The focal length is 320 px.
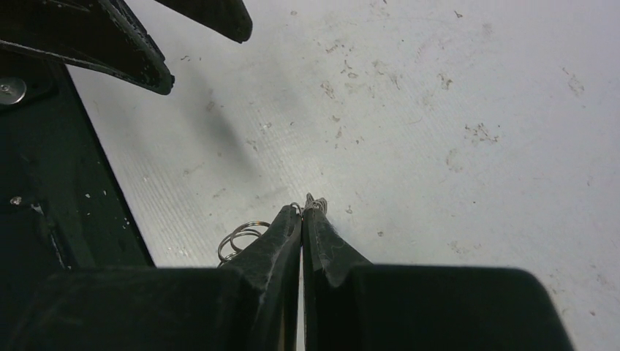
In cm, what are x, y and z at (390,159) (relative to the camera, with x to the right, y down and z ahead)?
(8.5, -1.6, 32.3)

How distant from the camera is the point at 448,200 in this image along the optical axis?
318mm

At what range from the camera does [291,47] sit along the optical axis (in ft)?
1.132

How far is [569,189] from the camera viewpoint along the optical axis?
334 millimetres

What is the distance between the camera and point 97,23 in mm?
120

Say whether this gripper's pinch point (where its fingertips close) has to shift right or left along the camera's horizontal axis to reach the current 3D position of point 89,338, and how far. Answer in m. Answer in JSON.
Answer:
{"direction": "left", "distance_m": 0.018}

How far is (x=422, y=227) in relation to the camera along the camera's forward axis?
1.014 ft

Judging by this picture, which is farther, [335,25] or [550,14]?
[550,14]

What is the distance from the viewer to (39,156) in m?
0.291

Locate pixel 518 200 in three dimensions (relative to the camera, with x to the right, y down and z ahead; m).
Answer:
(0.219, 0.027, 0.326)

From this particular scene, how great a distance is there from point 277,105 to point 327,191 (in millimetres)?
103

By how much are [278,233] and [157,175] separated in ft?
0.770

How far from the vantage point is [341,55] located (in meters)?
0.349

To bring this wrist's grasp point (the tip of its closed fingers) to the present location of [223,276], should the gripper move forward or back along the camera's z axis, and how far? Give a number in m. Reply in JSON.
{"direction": "back", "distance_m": 0.110}

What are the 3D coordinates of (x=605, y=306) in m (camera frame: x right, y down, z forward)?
(0.290, 0.128, 0.306)

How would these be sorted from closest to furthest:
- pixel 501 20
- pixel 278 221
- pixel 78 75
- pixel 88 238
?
1. pixel 278 221
2. pixel 88 238
3. pixel 78 75
4. pixel 501 20

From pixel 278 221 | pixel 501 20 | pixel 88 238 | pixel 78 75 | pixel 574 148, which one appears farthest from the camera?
pixel 501 20

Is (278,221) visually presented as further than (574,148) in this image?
No

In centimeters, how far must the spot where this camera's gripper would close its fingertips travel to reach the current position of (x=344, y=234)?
16.0

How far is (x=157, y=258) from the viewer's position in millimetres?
281

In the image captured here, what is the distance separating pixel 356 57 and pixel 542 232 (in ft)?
0.870

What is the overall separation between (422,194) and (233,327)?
302 mm

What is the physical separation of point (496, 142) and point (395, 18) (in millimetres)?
181

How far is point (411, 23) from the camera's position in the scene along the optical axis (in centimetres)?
36.8

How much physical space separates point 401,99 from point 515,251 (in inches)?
7.50

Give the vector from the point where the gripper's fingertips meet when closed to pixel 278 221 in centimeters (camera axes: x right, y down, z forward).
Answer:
(-0.8, -0.1, -2.8)
